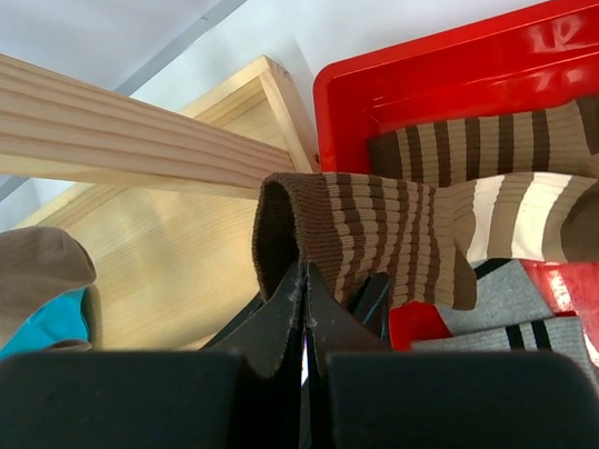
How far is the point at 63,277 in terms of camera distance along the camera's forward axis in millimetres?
341

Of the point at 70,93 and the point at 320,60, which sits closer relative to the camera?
the point at 70,93

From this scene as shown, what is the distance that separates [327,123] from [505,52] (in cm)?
14.5

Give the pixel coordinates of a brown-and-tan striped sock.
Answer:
[377, 237]

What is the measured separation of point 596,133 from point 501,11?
133mm

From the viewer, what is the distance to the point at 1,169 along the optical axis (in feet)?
0.525

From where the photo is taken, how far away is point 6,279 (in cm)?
30.1

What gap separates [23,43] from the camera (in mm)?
454

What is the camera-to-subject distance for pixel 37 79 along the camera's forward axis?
17.6 centimetres

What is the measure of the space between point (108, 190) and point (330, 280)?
0.433 meters

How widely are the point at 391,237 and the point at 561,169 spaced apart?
20.2cm

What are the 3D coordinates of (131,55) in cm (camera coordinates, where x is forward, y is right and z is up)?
(53.0, -20.7, 20.9)

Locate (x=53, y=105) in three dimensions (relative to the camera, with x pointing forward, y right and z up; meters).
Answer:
(0.178, -0.101, 0.049)

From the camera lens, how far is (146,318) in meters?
0.517

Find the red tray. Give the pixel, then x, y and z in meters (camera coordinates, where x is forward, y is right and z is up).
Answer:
[443,77], at (0.354, 0.120, 0.122)

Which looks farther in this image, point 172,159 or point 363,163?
point 363,163

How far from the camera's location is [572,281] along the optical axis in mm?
331

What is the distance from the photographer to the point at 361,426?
3.2 centimetres
